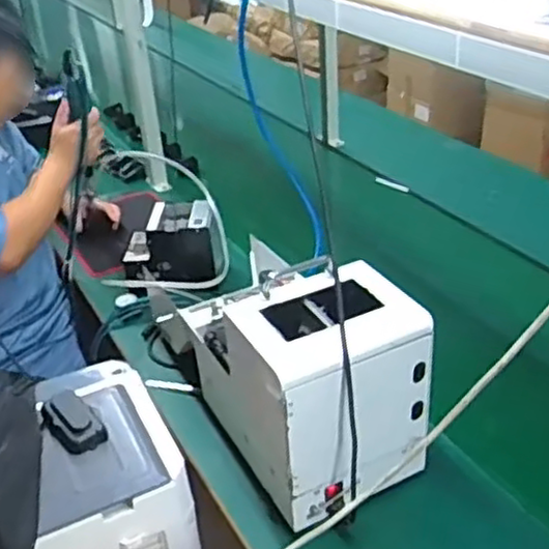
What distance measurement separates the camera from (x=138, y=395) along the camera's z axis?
3.615 feet

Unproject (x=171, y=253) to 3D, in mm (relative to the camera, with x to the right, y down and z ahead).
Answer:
(-225, -46, 1612)

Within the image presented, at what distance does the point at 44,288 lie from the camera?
1883 mm

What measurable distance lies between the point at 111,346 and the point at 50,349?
1.046 feet

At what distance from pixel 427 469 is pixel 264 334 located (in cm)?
36.5

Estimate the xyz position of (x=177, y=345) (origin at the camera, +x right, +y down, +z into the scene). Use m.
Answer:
(-0.180, 0.135, 1.365)

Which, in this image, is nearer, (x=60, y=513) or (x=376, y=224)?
(x=60, y=513)

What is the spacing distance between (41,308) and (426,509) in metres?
1.18

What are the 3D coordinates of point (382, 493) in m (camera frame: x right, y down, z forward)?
(0.167, 0.338, 1.085)

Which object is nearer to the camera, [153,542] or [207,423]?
[153,542]

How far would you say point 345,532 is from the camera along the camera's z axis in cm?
108.7

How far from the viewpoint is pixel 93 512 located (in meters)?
0.90

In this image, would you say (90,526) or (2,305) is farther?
(2,305)

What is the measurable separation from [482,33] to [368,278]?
37.9 centimetres

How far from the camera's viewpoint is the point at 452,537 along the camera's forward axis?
40.45 inches

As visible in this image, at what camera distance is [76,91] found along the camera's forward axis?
5.371ft

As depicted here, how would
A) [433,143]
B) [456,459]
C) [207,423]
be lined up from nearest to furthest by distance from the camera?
[456,459] → [207,423] → [433,143]

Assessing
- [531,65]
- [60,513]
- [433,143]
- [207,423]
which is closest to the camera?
[531,65]

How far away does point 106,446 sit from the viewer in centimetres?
98.8

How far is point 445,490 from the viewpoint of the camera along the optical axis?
104.4cm

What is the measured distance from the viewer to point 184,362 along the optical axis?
4.587 ft

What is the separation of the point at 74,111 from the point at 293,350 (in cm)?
101.1

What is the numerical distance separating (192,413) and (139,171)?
1172mm
